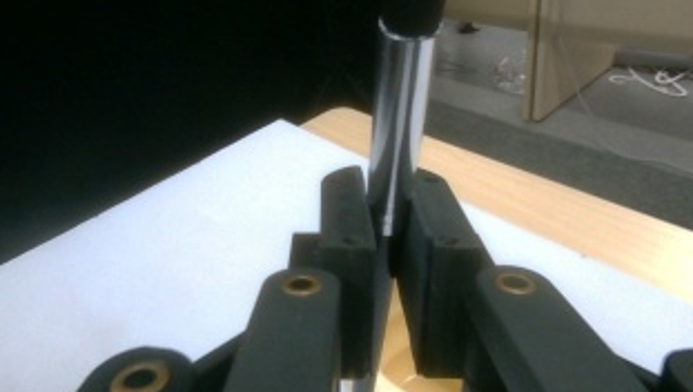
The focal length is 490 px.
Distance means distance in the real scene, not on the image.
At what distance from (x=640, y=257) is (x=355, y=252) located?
384 millimetres

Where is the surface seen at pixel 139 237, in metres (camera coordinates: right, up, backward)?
(-0.199, -0.039, -0.459)

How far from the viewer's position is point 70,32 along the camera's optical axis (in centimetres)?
86.9

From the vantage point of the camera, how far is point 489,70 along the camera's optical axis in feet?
7.108

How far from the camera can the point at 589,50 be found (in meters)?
1.831

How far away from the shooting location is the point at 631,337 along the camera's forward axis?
310 millimetres

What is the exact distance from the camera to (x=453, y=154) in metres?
0.534

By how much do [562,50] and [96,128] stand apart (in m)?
1.502

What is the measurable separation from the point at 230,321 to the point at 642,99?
1.929 meters

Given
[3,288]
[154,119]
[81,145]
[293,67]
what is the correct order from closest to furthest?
[3,288]
[81,145]
[154,119]
[293,67]

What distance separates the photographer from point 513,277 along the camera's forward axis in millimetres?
72

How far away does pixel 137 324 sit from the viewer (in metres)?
0.373

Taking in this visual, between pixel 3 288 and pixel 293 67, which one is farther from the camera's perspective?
pixel 293 67

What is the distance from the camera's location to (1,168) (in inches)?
34.27

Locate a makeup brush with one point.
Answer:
(406, 74)

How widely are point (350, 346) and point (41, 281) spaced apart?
443mm

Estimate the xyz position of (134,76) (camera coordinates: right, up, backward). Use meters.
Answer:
(-0.434, 0.245, -0.967)

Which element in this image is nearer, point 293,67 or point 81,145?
point 81,145
